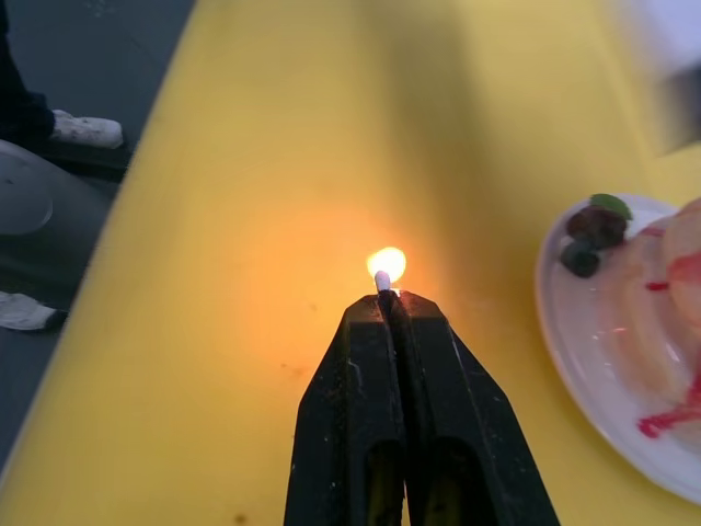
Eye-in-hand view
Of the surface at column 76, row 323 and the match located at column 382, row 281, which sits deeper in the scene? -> The surface at column 76, row 323
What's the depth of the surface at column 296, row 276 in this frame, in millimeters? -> 150 mm
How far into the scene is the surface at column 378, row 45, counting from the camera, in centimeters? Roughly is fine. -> 22 cm
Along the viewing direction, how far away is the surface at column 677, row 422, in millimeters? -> 135 mm
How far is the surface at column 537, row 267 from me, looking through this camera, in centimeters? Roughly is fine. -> 16 cm
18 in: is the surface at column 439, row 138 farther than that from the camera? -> No
